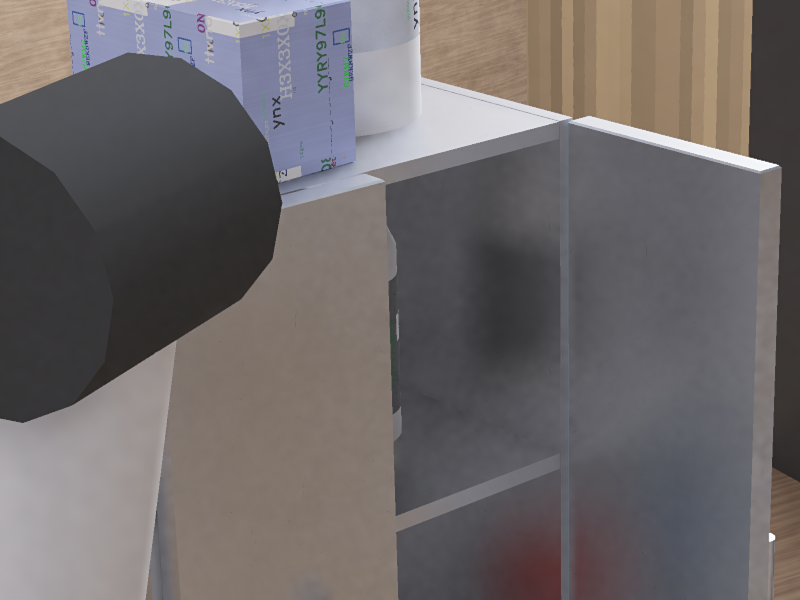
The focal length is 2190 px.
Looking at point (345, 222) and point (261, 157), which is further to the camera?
point (345, 222)

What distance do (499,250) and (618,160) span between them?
101 mm

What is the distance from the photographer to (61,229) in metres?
0.640

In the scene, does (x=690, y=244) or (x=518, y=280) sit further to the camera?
(x=518, y=280)

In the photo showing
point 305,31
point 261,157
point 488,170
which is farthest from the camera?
point 488,170

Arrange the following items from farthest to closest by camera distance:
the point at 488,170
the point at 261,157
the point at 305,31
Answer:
the point at 488,170
the point at 305,31
the point at 261,157

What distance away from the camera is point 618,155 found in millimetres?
1026

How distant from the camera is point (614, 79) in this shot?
470.7cm

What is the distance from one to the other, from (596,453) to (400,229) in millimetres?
167

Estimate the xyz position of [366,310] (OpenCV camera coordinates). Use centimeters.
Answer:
(-1.5, 0.5, 97.6)

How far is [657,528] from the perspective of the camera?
1068 mm

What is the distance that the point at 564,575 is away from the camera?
3.706 feet

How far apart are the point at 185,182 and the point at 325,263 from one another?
281 millimetres

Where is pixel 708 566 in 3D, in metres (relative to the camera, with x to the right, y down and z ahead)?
(0.147, 0.127, 1.046)

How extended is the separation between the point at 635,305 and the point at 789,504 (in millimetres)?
863

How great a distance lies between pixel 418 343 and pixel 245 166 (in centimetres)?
47.8

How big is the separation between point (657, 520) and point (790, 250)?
822 millimetres

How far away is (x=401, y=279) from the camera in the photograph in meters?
1.174

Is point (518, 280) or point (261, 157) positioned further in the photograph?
point (518, 280)

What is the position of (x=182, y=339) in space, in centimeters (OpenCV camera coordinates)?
(-9.1, 1.6, 91.4)

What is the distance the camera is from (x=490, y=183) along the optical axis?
109.7 centimetres

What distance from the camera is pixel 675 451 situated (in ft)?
3.428

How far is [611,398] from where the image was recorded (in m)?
1.071
